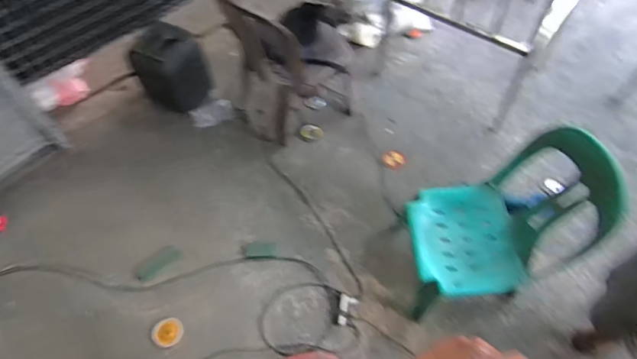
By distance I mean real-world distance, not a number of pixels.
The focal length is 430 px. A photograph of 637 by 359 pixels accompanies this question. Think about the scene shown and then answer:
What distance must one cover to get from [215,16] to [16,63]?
2.876 feet

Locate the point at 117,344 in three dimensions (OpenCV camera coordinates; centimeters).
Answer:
(-74.3, 60.8, 160.4)

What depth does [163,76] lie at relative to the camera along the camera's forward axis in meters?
2.003

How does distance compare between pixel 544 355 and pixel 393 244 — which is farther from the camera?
pixel 393 244

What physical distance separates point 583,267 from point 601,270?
6.1 centimetres

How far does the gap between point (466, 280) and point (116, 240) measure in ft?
4.750

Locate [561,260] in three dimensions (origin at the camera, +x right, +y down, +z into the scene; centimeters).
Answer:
(97.3, 32.5, 173.7)

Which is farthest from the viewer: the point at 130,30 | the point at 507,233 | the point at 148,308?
the point at 130,30

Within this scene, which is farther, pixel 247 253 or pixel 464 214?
pixel 247 253

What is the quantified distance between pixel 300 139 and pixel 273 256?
0.557m

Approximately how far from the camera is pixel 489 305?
1637 millimetres

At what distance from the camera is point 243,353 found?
5.098ft

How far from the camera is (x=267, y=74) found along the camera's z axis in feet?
5.707

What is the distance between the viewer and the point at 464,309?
1647 mm

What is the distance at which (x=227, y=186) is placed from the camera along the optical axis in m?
1.901

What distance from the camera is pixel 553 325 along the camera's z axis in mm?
1576

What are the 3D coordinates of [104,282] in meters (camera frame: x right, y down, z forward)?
(-0.885, 0.427, 1.794)

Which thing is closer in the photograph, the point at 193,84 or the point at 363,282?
the point at 363,282

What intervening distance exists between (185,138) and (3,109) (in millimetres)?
705

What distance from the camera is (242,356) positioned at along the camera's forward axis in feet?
5.091

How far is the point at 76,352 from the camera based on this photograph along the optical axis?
5.150 feet

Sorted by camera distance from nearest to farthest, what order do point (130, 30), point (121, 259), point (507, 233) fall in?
point (507, 233) → point (121, 259) → point (130, 30)

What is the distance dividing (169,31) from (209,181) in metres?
0.728
